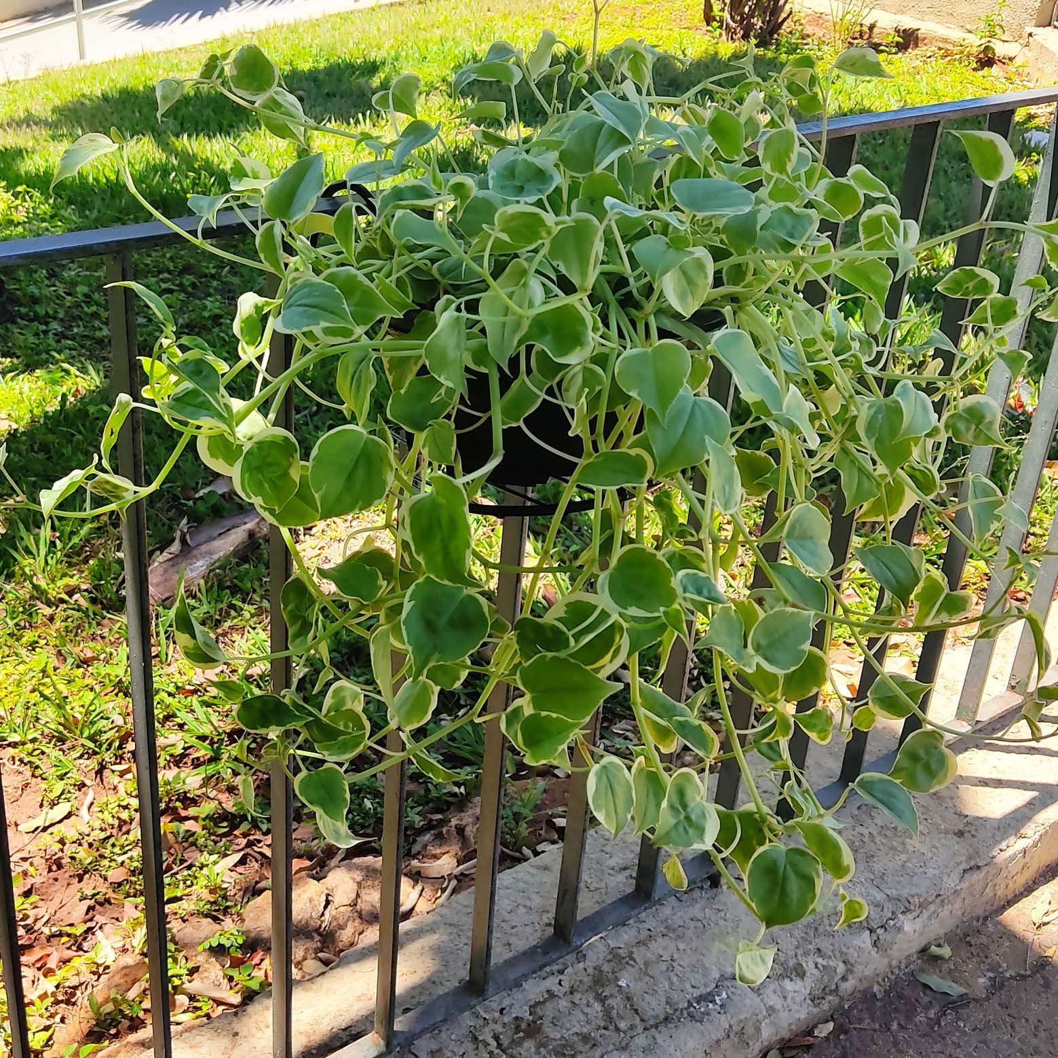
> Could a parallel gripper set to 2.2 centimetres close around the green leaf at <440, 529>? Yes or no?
no
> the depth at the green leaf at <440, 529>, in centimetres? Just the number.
134.8
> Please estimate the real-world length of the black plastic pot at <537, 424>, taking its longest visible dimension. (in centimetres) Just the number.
23.3
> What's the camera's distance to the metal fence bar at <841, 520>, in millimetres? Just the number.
2154
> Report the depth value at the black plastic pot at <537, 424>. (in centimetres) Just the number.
148.0
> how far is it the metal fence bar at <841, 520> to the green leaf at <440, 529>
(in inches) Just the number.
35.8
